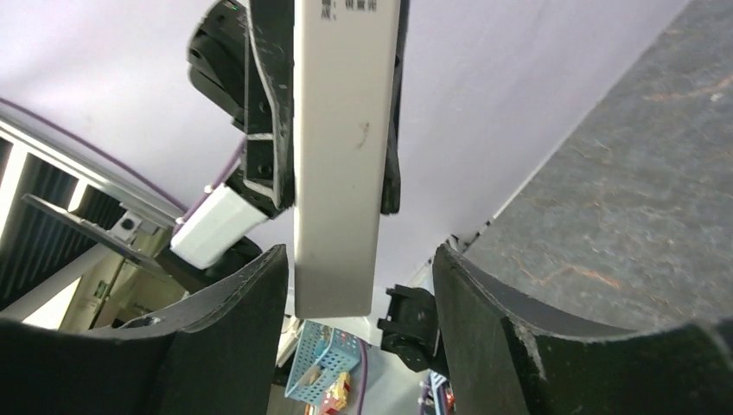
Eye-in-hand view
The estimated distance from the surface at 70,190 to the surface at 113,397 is four thousand one hundred sixty-nine millimetres.
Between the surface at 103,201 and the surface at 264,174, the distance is four thousand sixty-two millimetres.
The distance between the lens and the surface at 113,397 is fifty millimetres.
